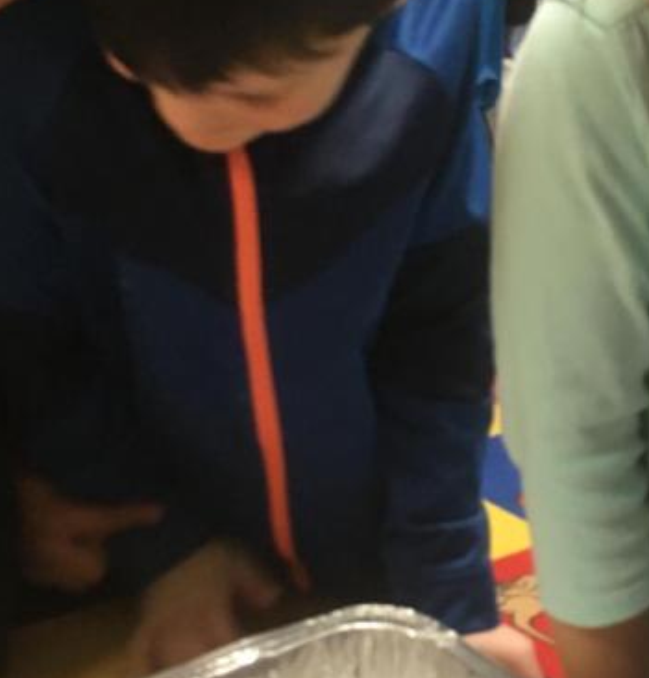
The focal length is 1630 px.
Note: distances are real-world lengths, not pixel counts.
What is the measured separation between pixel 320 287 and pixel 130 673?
0.84 feet

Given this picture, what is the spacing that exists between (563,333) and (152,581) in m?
0.34

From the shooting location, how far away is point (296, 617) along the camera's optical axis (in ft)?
3.43

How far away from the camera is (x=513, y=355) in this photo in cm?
85

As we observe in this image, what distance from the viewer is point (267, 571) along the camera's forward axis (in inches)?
41.8

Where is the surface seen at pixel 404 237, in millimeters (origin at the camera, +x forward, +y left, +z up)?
(989, -48, 62)

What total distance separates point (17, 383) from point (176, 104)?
0.83 ft

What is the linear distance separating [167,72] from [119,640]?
375 mm

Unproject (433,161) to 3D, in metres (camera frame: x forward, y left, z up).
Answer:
(0.97, -0.07, 0.11)

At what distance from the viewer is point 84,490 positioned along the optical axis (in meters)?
1.06

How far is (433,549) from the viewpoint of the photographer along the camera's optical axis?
3.47ft

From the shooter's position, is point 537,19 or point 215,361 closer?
point 537,19

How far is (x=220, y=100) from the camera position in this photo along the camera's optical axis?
85 centimetres

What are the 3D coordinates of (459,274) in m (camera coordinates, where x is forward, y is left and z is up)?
(1.03, -0.09, 0.04)

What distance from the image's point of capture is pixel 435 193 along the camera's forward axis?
99cm

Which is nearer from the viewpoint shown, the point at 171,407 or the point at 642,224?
the point at 642,224

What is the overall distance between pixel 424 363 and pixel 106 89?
0.28 meters

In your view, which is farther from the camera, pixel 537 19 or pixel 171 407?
pixel 171 407

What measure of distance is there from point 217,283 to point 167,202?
57mm

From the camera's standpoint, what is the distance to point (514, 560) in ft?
7.17

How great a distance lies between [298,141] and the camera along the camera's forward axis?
3.10 ft
